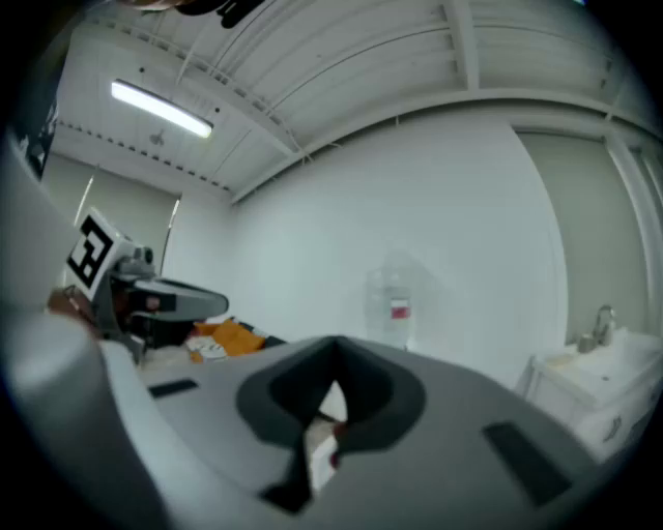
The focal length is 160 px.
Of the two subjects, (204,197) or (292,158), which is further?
(204,197)

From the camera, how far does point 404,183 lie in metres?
1.061

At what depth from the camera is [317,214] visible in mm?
1507

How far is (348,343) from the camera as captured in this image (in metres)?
0.096

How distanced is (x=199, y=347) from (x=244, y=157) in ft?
8.845

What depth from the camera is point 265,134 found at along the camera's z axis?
4.664ft

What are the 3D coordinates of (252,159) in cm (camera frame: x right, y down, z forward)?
(-132.2, -160.2, 204.9)

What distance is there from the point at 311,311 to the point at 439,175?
1472mm

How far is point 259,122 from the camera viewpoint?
129.6cm

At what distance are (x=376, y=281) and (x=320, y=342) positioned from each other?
0.725m

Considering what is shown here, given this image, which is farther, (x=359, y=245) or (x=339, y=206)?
(x=339, y=206)

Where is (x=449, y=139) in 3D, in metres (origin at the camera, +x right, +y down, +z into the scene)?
(0.918, -0.985, 0.900)

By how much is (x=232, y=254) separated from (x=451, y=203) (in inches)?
126.17

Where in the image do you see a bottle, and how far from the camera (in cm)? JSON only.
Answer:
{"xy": [394, 301], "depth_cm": 71.4}

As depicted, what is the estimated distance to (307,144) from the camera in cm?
167.6

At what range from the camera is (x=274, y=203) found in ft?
6.816

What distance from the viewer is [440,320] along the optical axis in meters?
0.769

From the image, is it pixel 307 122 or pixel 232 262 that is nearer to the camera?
pixel 307 122
